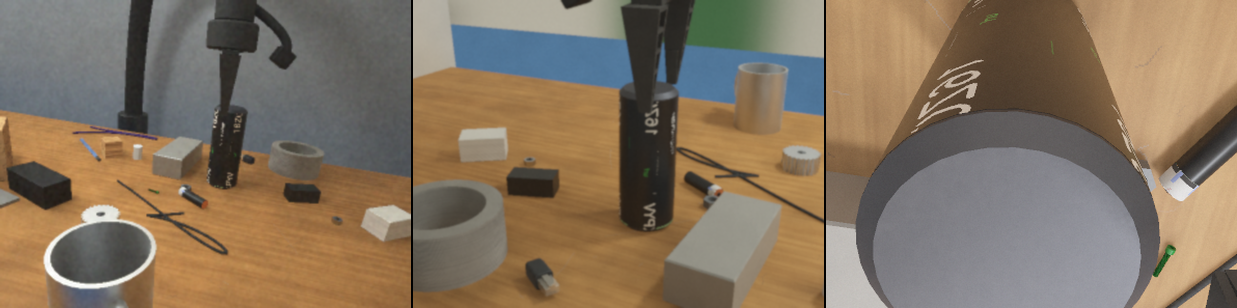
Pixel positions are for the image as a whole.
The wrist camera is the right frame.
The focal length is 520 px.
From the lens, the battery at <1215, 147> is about 211 millimeters away.
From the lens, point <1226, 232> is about 245 millimeters away.
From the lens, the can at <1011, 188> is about 80 millimeters away.
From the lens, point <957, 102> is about 85 millimeters away.
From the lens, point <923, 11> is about 201 millimeters away.
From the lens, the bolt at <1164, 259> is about 248 millimeters away.
